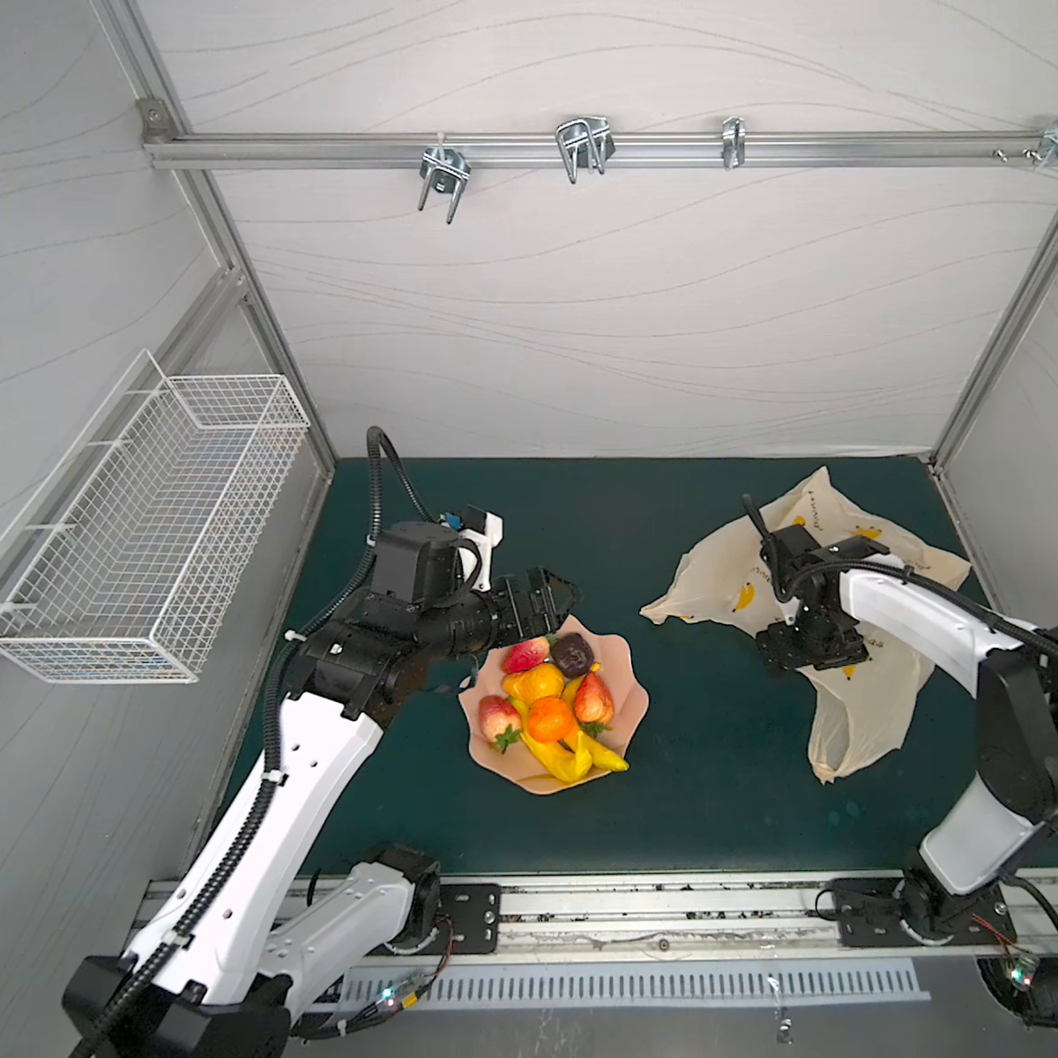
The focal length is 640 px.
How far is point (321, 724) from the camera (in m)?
0.458
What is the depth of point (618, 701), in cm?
89.4
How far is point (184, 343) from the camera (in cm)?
82.1
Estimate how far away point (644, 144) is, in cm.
80.4
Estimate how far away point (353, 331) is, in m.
1.056
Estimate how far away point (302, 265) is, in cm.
96.9
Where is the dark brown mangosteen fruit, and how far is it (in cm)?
(573, 655), 89.6 cm
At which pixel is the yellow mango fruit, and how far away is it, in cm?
(544, 681), 87.9 cm
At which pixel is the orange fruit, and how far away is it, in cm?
(549, 719), 83.0 cm
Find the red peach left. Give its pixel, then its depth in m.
(500, 720), 0.839 m
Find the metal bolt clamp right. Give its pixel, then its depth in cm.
(1053, 145), 79.1 cm
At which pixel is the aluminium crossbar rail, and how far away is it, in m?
(629, 147), 0.808 m
